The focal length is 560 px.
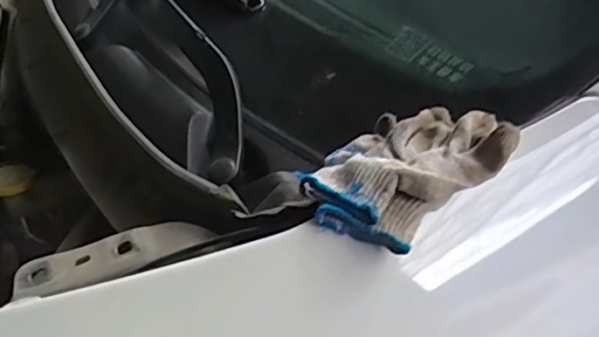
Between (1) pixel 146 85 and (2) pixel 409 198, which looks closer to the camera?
(2) pixel 409 198

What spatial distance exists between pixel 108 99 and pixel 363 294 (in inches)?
17.80

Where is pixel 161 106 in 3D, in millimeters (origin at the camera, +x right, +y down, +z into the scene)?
(-157, -70, 639)

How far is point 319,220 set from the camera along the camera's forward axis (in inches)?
15.74

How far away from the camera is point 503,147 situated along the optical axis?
411 mm

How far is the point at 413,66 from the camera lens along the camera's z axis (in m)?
0.573

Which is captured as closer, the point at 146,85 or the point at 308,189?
the point at 308,189

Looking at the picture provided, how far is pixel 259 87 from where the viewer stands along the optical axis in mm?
627

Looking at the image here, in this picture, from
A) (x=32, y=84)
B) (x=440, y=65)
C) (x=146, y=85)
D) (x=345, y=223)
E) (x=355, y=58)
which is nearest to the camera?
(x=345, y=223)

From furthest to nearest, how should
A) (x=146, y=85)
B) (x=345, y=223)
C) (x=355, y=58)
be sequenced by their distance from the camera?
1. (x=146, y=85)
2. (x=355, y=58)
3. (x=345, y=223)

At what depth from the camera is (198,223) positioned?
20.39 inches

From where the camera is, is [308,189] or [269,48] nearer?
[308,189]

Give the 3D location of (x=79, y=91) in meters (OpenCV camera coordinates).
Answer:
(-0.270, -0.095, 0.687)

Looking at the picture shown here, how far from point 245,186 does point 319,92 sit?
13.7cm

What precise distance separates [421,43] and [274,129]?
0.177 m

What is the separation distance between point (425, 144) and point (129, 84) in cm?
38.6

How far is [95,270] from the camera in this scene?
1.610ft

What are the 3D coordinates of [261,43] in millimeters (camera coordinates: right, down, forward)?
(-45, -149, 667)

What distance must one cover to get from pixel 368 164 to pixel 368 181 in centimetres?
1.3

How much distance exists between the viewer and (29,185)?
79.6cm

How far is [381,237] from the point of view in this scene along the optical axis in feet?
1.305

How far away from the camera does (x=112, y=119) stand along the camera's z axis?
624 millimetres

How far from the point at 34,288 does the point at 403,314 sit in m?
0.547
